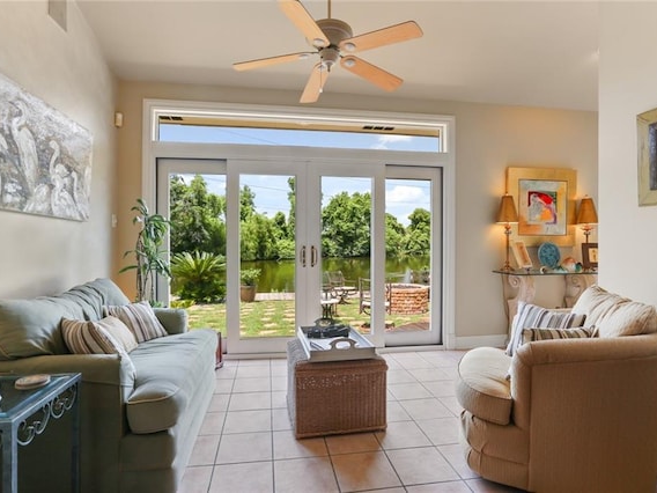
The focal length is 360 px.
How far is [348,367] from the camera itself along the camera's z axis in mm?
2205

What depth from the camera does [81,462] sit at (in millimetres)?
1562

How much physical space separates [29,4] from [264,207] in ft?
7.38

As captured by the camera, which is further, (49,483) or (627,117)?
(627,117)

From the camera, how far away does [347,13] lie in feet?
8.72

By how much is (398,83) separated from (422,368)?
2525 mm

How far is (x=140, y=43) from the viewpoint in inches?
118

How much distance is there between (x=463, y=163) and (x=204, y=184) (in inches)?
112

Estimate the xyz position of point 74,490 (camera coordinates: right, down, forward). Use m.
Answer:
(-1.04, 1.00, 1.47)

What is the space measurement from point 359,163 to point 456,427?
2.62m

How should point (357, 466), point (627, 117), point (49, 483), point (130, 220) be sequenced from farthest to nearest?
point (130, 220) > point (627, 117) > point (357, 466) > point (49, 483)

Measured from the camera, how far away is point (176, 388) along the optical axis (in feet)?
5.72

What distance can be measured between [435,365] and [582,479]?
1.95 metres

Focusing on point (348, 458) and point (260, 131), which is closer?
point (348, 458)

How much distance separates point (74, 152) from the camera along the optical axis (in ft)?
8.55

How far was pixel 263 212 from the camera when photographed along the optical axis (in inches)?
149

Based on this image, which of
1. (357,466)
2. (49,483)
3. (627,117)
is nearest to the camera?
(49,483)

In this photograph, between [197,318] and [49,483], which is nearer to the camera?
[49,483]

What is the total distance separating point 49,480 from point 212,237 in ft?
8.25

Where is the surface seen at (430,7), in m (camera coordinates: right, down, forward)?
(0.73, -1.70, 2.59)

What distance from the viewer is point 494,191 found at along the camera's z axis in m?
4.18

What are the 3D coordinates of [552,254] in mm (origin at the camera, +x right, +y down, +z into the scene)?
(2530, 85, 4152)

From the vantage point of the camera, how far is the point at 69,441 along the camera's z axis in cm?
150
